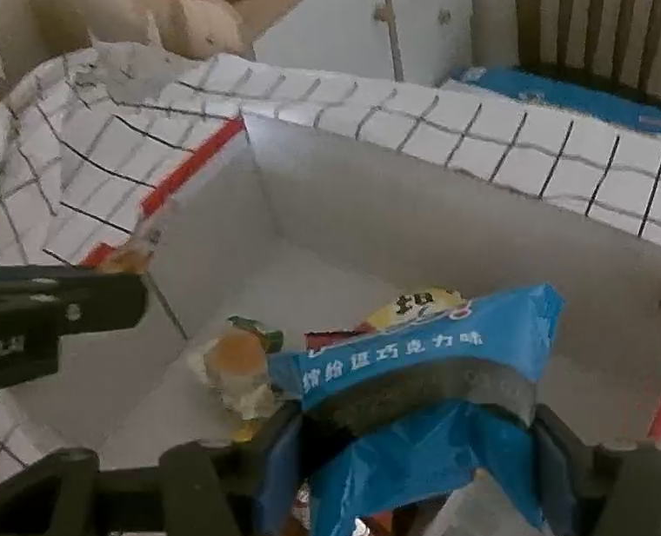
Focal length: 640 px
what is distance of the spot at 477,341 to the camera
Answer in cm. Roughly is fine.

roughly 14 centimetres

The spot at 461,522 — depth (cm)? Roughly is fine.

roughly 27 centimetres

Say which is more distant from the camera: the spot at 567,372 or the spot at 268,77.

the spot at 268,77

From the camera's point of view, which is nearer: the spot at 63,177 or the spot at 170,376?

the spot at 170,376

